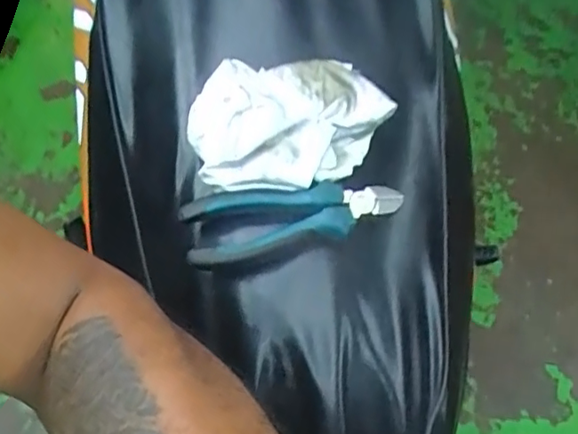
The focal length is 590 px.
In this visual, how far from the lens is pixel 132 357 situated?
10.24 inches

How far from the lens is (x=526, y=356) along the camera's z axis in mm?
1381

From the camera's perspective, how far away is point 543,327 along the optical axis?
1.411 meters

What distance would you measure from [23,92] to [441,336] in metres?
1.518

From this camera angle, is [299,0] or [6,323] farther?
[299,0]

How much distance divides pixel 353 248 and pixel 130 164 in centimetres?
19.5

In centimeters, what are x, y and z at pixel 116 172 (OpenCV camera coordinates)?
(-14.0, -3.6, 47.6)

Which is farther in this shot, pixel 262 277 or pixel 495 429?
pixel 495 429

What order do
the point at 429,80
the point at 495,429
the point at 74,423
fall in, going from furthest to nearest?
1. the point at 495,429
2. the point at 429,80
3. the point at 74,423

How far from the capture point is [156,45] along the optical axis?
19.06 inches

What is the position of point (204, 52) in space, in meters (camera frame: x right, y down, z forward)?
(-0.069, -0.135, 0.478)

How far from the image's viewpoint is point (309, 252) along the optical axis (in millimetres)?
396

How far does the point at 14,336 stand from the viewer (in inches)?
10.58

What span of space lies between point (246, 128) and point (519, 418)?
3.796 ft

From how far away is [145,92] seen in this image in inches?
18.59

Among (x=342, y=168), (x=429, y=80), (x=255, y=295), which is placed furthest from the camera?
(x=429, y=80)

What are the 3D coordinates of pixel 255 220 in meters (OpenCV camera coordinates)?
(-0.023, 0.002, 0.411)

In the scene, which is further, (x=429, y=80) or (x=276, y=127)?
(x=429, y=80)

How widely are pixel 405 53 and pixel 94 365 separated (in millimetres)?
373

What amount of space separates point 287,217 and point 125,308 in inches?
5.92

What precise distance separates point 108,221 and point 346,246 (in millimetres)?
208

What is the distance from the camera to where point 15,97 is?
1.609 m

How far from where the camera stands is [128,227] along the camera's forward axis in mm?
463
